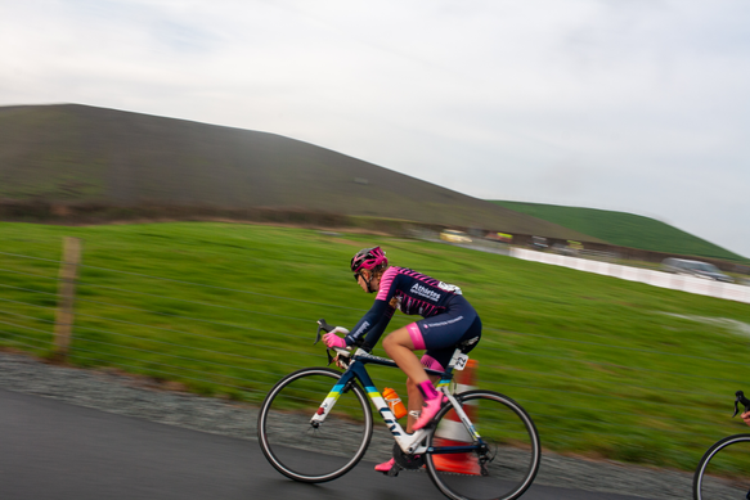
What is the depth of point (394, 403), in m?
3.848
